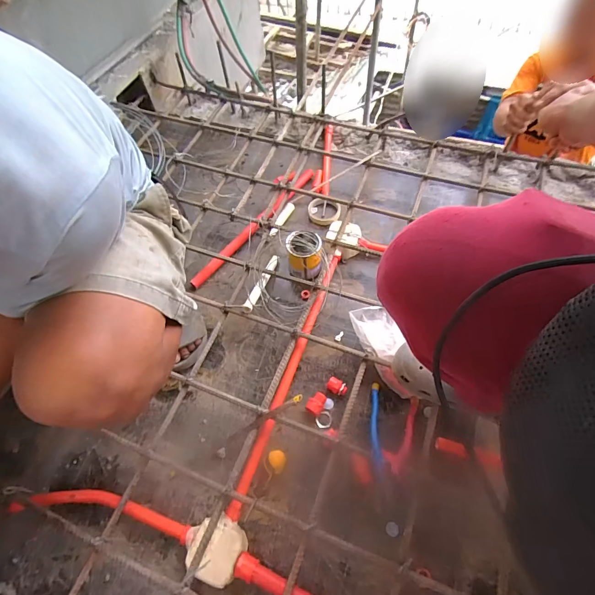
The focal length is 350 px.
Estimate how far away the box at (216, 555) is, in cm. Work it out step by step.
Edges: (222, 514), (222, 588)
Physical span ≈ 12.9 cm
Span in pixels = 588 − 514 = 74 px
Distance from the camera = focal length × physical span / span in pixels = 350 × 12.9 / 74 = 61.0 cm
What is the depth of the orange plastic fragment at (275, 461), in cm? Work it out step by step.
Edges: (277, 449), (277, 473)
Physical span ≈ 3.5 cm
Span in pixels = 473 − 449 = 24 px
Distance from the camera = focal length × physical span / span in pixels = 350 × 3.5 / 24 = 51.0 cm
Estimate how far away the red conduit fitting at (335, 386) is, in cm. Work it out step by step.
Edges: (327, 382), (346, 392)
Physical span ≈ 4.6 cm
Span in pixels = √((346 − 327)² + (392 − 382)²) = 21 px
Distance from the camera = focal length × physical span / span in pixels = 350 × 4.6 / 21 = 76.7 cm
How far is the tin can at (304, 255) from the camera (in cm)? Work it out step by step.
Edges: (304, 230), (304, 279)
Physical span ≈ 12.1 cm
Span in pixels = 279 − 230 = 49 px
Distance from the camera = focal length × physical span / span in pixels = 350 × 12.1 / 49 = 86.4 cm
